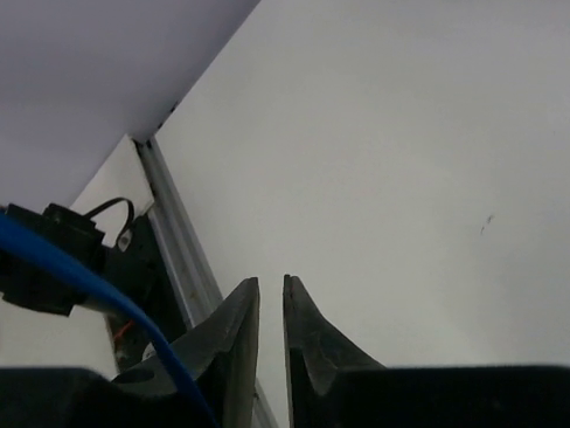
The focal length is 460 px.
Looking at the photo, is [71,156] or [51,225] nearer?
[51,225]

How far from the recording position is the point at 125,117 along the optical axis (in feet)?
2.122

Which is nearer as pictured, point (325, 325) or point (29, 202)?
point (325, 325)

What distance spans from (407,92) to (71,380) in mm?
352

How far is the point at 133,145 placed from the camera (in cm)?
63.8

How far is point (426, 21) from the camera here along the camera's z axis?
14.54 inches

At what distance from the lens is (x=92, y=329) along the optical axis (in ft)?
1.692

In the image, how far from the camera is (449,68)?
1.098 ft

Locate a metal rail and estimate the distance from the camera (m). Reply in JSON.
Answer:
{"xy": [178, 252], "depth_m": 0.469}

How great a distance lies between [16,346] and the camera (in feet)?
2.082

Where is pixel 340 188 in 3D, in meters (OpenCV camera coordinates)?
(0.043, -0.019, 0.355)

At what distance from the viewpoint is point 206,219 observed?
0.459m

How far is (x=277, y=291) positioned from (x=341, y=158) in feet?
0.381

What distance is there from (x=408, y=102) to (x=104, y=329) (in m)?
0.389

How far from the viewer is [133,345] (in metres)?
0.440

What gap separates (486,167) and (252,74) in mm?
309

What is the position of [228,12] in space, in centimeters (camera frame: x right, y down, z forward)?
(-7.5, -26.7, 61.9)

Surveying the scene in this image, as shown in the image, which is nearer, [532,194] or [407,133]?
[532,194]

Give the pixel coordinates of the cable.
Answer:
(87, 276)
